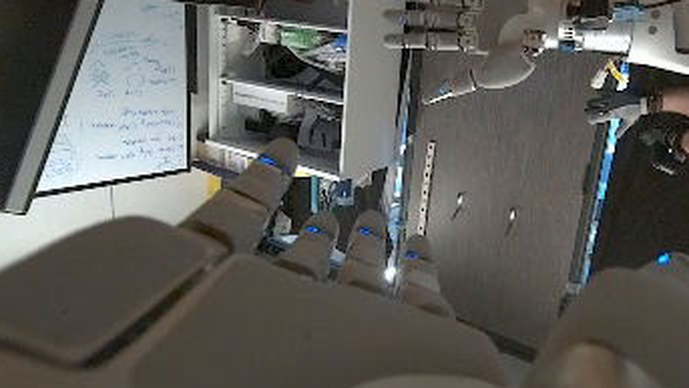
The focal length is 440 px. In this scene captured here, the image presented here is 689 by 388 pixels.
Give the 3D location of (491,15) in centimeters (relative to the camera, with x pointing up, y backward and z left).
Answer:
(18.5, -46.8, -16.4)

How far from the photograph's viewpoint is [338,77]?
2181mm

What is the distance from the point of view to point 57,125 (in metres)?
0.71

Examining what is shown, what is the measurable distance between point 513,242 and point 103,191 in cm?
186.3

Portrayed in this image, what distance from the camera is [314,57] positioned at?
2063mm

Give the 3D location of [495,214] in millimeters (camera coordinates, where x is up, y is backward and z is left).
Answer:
(-89, -2024, -723)

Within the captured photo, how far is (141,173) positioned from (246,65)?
0.69 meters

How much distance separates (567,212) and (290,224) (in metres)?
1.54

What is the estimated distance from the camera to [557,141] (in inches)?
69.63

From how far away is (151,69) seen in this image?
83.33 inches

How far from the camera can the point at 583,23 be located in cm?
41.7

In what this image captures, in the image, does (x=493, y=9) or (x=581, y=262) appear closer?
(x=493, y=9)

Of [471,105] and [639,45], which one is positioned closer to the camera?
[639,45]

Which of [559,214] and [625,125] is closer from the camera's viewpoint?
[625,125]

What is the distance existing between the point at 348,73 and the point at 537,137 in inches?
33.80

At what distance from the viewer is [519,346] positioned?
206.3 centimetres

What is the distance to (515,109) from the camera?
187.0 cm

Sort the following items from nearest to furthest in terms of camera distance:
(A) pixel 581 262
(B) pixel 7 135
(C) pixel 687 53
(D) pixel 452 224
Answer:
(C) pixel 687 53 → (B) pixel 7 135 → (A) pixel 581 262 → (D) pixel 452 224

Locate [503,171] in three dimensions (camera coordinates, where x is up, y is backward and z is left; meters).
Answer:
(0.095, -1.959, -0.741)

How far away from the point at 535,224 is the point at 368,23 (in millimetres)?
1108

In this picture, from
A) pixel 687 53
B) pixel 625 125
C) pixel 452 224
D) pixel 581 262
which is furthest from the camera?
pixel 452 224

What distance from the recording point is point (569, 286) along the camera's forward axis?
1.85 meters

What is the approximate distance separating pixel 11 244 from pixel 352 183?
4.529 feet
